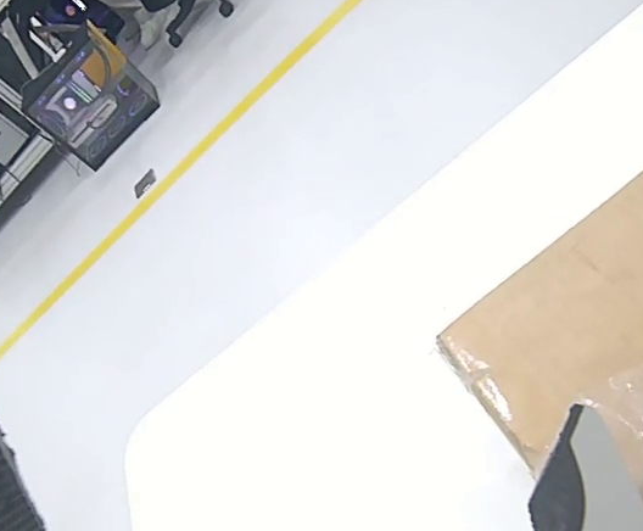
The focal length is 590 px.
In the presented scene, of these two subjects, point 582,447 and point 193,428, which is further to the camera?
point 193,428

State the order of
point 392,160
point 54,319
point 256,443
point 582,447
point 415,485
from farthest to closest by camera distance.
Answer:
point 54,319 > point 392,160 > point 256,443 > point 415,485 > point 582,447

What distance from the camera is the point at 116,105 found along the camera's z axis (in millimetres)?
2872

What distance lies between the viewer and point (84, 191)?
2.87m

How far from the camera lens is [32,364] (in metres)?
2.23

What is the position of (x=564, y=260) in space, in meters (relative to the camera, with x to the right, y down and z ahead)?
(0.111, -0.002, 0.279)

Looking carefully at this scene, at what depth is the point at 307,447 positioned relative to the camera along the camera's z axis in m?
0.50

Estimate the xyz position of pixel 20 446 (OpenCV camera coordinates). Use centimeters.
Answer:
(-109.3, 63.9, 194.8)

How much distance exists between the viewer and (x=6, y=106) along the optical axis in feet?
10.13

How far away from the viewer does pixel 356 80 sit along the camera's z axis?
1996 mm

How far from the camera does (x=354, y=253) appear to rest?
0.60 m

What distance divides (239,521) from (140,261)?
1795 millimetres

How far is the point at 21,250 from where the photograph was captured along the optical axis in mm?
2973

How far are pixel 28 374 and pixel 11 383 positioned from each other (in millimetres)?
126

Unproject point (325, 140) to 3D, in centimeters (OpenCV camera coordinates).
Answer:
(1.1, -37.7, 190.4)

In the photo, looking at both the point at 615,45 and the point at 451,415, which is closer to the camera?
the point at 451,415

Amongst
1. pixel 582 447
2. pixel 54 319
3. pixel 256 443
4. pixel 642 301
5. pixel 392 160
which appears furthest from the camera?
pixel 54 319

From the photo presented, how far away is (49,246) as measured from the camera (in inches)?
108.62

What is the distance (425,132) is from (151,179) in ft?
4.22

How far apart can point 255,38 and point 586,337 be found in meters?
2.63

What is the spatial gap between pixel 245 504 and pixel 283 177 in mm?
1507

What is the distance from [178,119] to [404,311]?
7.711 feet
